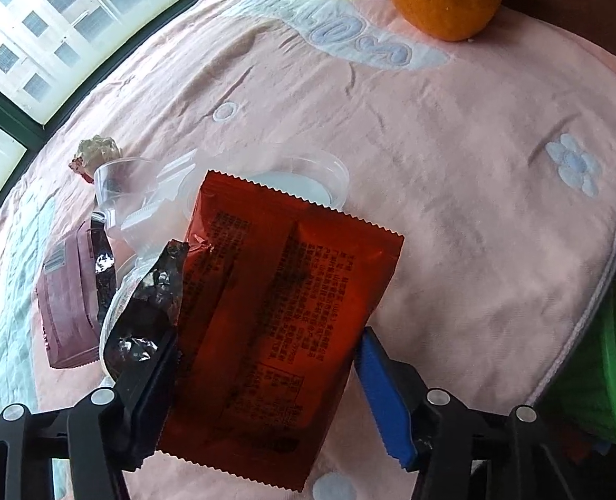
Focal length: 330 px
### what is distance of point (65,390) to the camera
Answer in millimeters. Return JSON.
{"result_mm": 209}

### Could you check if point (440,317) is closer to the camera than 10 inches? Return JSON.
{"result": true}

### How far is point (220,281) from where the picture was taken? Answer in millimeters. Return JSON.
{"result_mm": 108}

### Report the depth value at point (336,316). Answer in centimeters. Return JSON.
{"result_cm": 11.4}

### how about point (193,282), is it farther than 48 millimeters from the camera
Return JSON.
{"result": true}

